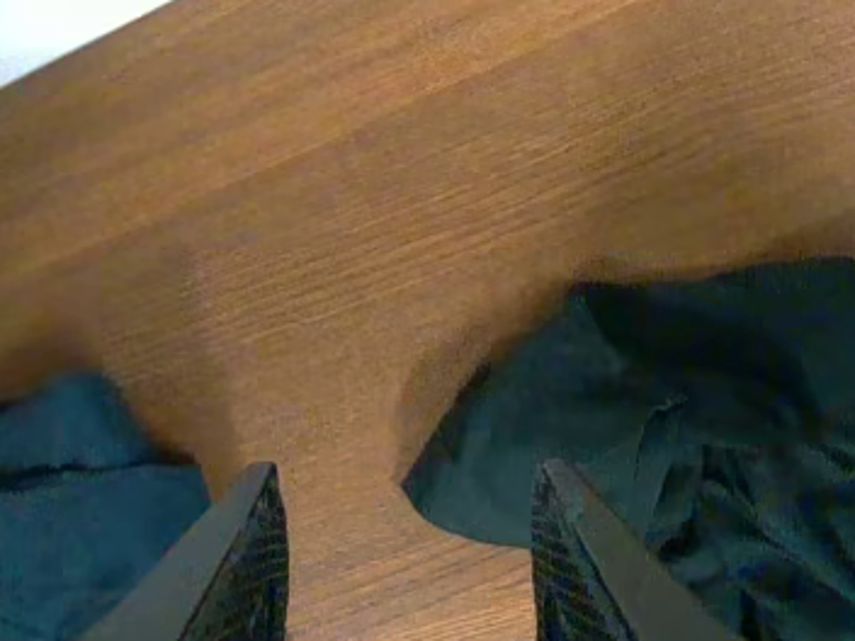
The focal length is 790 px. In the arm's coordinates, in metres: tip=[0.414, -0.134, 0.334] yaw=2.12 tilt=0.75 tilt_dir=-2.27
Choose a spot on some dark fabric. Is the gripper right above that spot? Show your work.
Dark fabric: at (841, 484)
Spot straight below the gripper: (591, 441)
Error right in the image ≈ 0.107 m
Error up in the image ≈ -0.017 m
Image right, in the arm's axes = (cos(yaw), sin(yaw)) = (cos(2.12), sin(2.12)) = (-0.522, 0.853)
Image up, in the arm's axes = (-sin(yaw), cos(yaw)) = (-0.853, -0.522)
Move = error right * image right + error up * image up = 0.107 * (-0.522, 0.853) + (-0.017) * (-0.853, -0.522) = (-0.041, 0.100) m
Target = tip + move = (0.414, -0.134) + (-0.041, 0.100) = (0.373, -0.034) m
Length of the move = sqrt((-0.041)^2 + 0.100^2) = 0.108 m
Lined up (within 0.02 m)? 0.108 >= 0.02, so no
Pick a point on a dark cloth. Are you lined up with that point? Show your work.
Dark cloth: at (1, 528)
Spot straight below the gripper: (591, 441)
Error right in the image ≈ -0.318 m
Error up in the image ≈ -0.050 m
Image right, in the arm's axes = (cos(yaw), sin(yaw)) = (cos(2.12), sin(2.12)) = (-0.522, 0.853)
Image up, in the arm's axes = (-sin(yaw), cos(yaw)) = (-0.853, -0.522)
Move = error right * image right + error up * image up = -0.318 * (-0.522, 0.853) + (-0.050) * (-0.853, -0.522) = (0.209, -0.245) m
Target = tip + move = (0.414, -0.134) + (0.209, -0.245) = (0.623, -0.379) m
Length of the move = sqrt(0.209^2 + (-0.245)^2) = 0.322 m
Lined up (within 0.02 m)? 0.322 >= 0.02, so no
